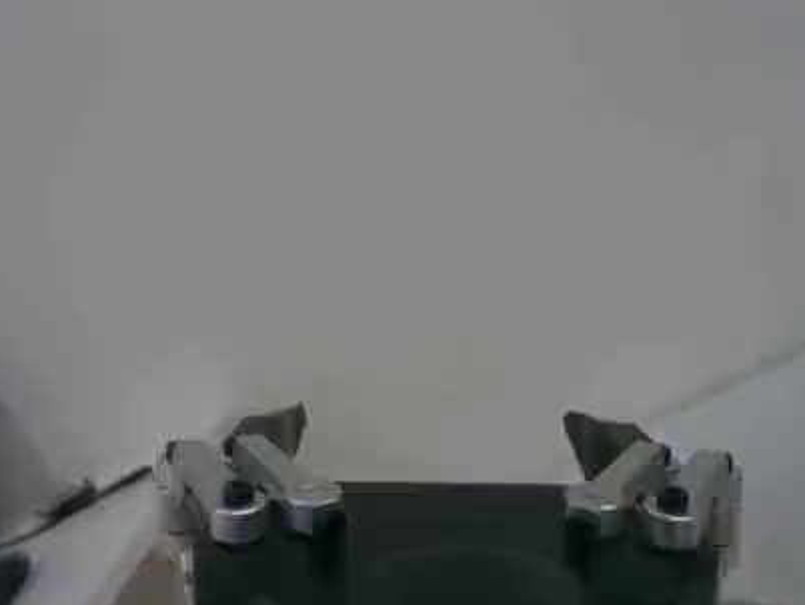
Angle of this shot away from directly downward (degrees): 77°
